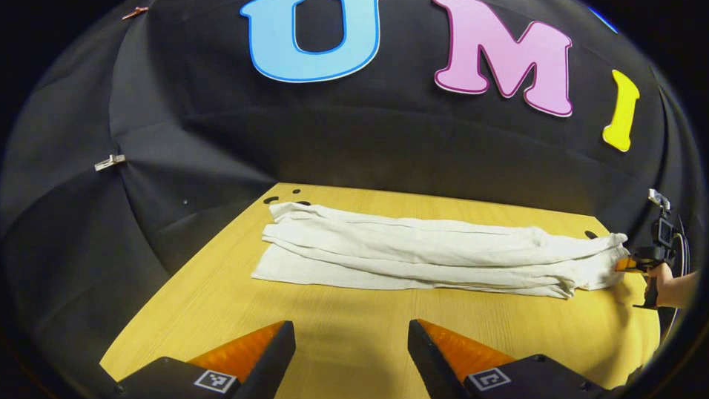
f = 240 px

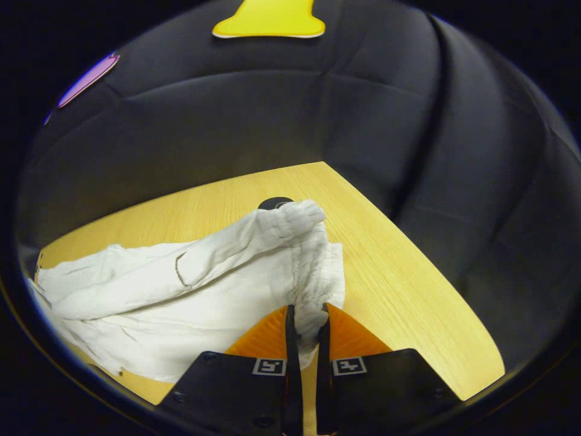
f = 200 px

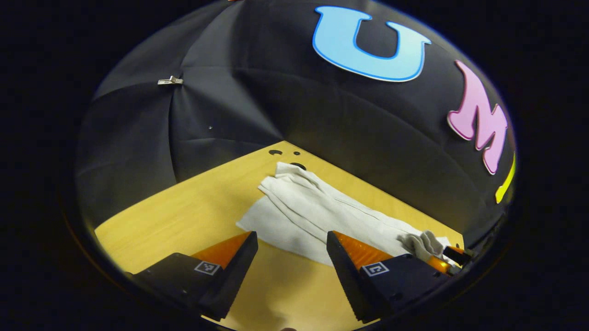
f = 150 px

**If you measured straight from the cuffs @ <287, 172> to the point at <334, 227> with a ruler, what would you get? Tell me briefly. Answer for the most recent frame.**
Roughly 0.172 m in a straight line.

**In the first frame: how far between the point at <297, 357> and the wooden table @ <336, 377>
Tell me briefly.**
Looks like 0.059 m.

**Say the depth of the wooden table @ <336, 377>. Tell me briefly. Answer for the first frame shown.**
Somewhere near 0.203 m.

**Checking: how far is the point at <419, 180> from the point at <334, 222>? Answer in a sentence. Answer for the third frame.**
It comes to 0.330 m.

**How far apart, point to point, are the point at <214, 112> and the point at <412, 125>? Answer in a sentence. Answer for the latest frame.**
I get 0.655 m.

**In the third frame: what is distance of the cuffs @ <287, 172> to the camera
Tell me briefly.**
Depth: 0.337 m.

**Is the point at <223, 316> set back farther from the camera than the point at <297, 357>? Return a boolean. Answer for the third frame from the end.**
True

